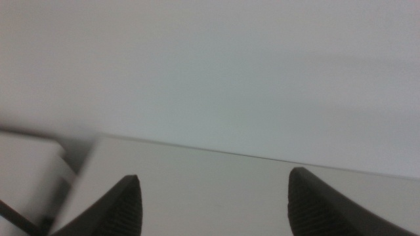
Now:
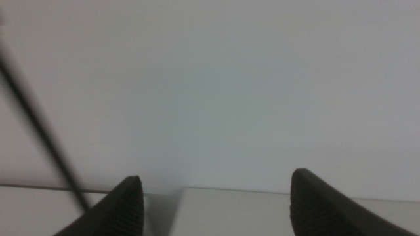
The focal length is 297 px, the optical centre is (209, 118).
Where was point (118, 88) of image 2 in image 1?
[2, 20]
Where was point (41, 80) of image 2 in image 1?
out of view
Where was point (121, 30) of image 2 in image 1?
out of view
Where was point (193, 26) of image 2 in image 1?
out of view
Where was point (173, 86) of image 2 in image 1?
[62, 26]
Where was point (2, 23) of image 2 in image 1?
out of view
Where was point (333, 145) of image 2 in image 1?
[245, 111]
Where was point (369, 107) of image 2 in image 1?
[280, 79]
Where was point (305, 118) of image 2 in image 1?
[214, 81]
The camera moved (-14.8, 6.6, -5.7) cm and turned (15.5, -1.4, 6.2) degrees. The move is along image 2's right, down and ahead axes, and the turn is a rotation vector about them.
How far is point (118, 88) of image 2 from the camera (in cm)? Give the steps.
Match in image 1: (2, 20)
Lens distortion: small
With the camera's turn undone = (2, 20) rotated by (-15.5, 1.4, -6.2) degrees = (16, 125)
Parallax in x = 16 - 118 = -102 px
Pixels from centre = 16 - 209 = -193 px
Depth = (focal length * move right - pixels from centre * move ahead) / parallax = (297 * (-14.8) - (-193) * (-5.7)) / (-102) = (-4395.6 - 1100.1) / (-102) = -5495.7 / (-102) = 53.9 cm
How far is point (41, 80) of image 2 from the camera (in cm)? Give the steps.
Match in image 1: out of view, so can't triangulate
Estimated depth: about 54.9 cm
